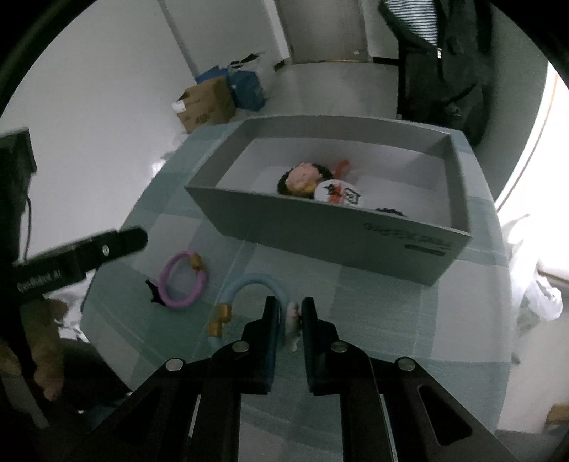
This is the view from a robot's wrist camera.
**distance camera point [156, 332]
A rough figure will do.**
roughly 6 in

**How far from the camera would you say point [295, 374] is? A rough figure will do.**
roughly 5 in

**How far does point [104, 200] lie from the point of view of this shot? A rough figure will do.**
roughly 28 in

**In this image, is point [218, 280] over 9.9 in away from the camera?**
nope

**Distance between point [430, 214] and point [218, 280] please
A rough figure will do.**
roughly 7 in

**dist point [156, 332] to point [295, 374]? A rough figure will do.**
roughly 5 in

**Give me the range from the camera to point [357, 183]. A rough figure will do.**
roughly 7 in

